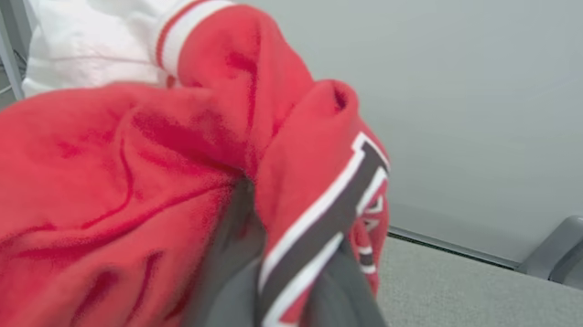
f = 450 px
> Distance of the point at 432,190 from the lens? No need to be exact.
77 cm
> Depth-wise, the point at 573,202 or the point at 575,109: which comes first?
the point at 575,109
> From the camera's point of view, how much farther is the point at 461,213 than the point at 349,63? No need to be exact.
14 cm
